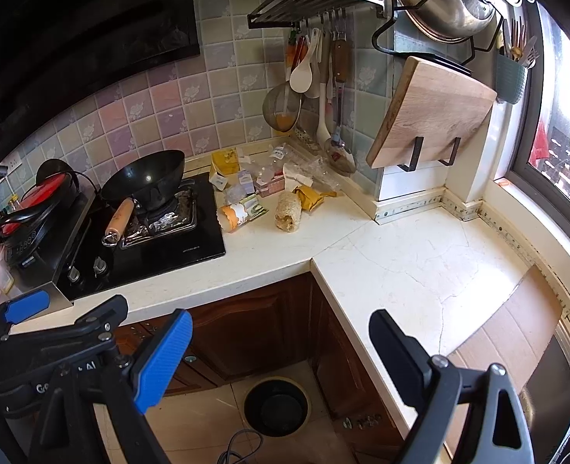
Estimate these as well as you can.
Q: Depth of the spot at 427,346 from the viewer, in cm?
A: 28.1 cm.
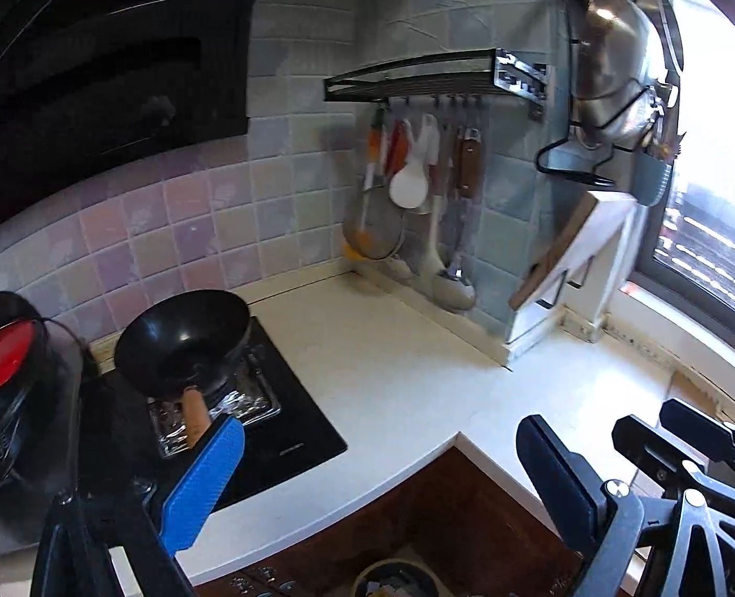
Q: Depth of the spot at 457,93 from the viewer, in cm?
A: 44.3 cm.
